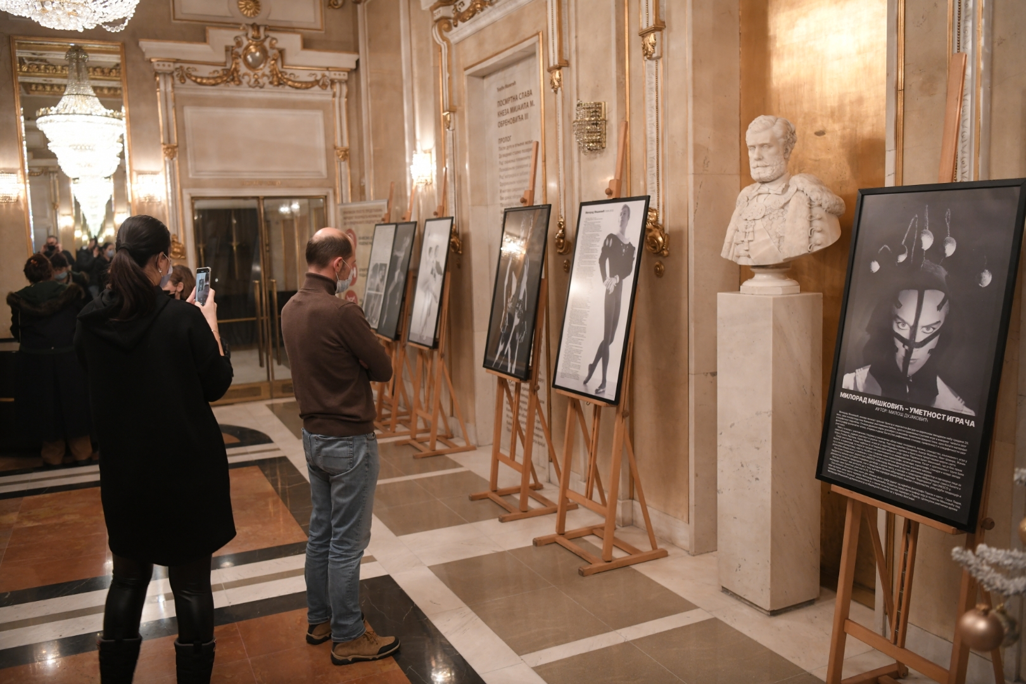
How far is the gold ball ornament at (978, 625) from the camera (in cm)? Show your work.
Edges: (980, 603), (980, 651)
Real size ≈ 9.3 cm
Size in pixels = 651 - 603 = 48 px
Focal length ≈ 810 px
Distance from the camera = focal length * real size / size in pixels = 810 * 9.3 / 48 = 156.9 cm
